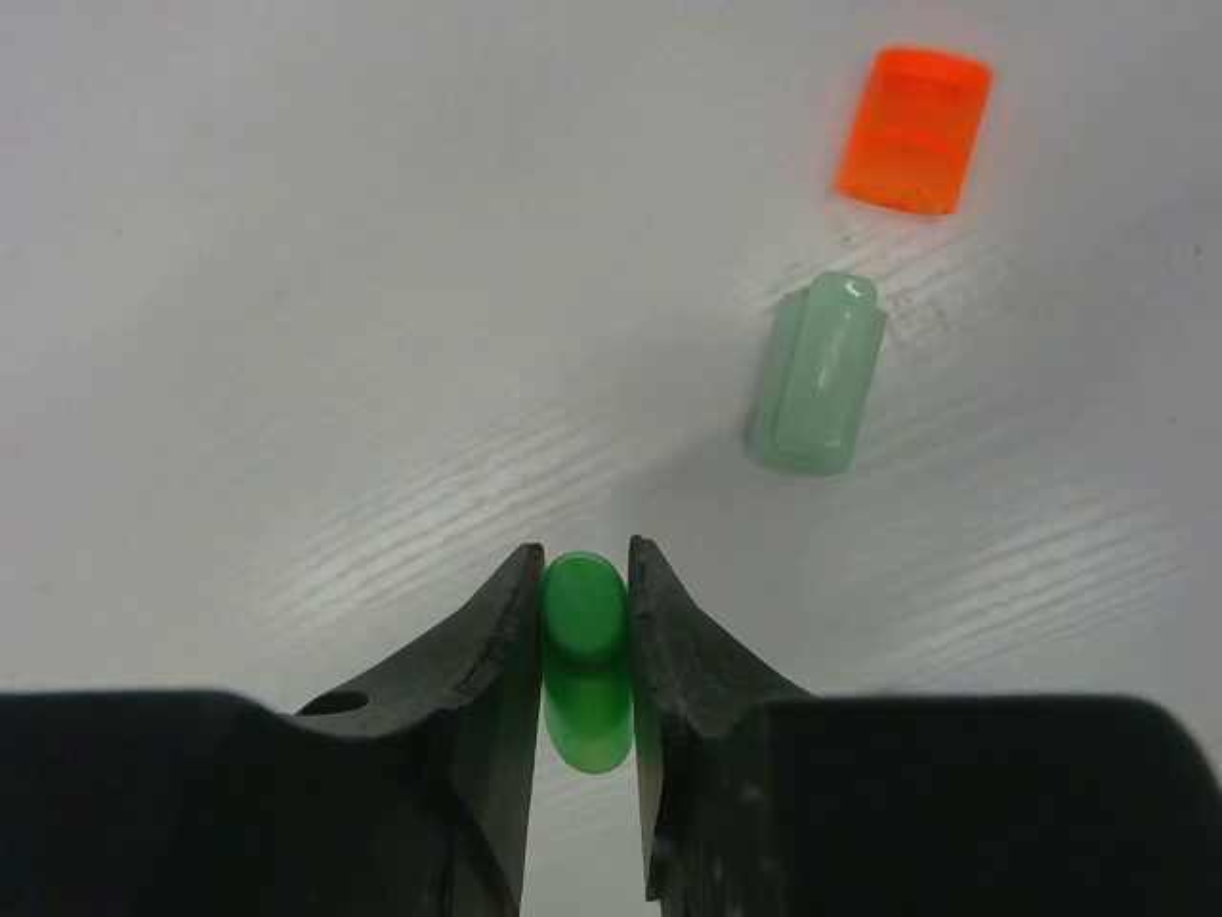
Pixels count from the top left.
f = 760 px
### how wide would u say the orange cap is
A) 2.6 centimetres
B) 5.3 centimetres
A)

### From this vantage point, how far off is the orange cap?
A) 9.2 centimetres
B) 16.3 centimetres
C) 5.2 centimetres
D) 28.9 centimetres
B)

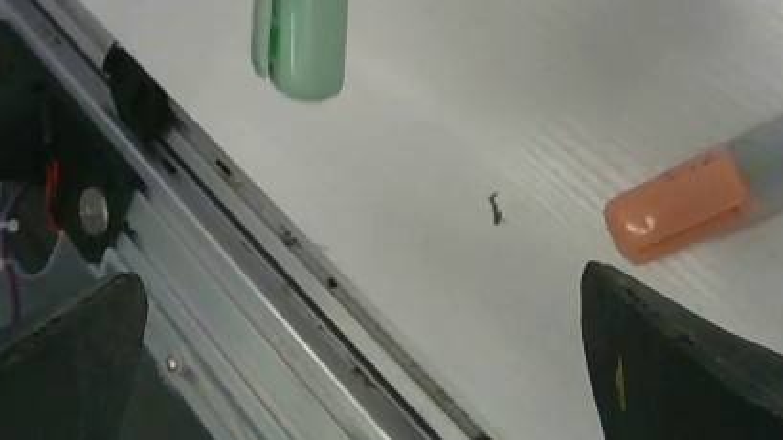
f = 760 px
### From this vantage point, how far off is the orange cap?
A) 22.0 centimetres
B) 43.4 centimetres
A)

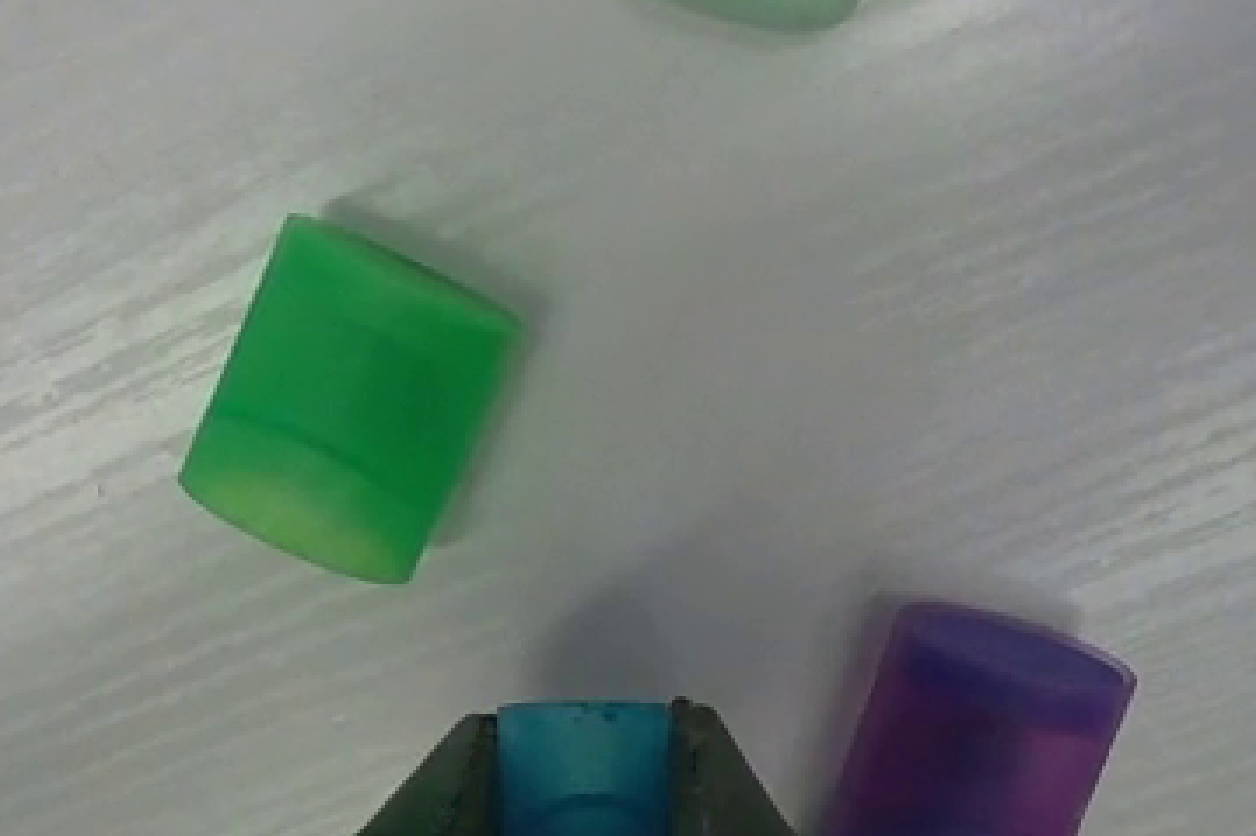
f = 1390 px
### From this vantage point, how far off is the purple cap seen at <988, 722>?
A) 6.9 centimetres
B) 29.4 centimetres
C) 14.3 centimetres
C)

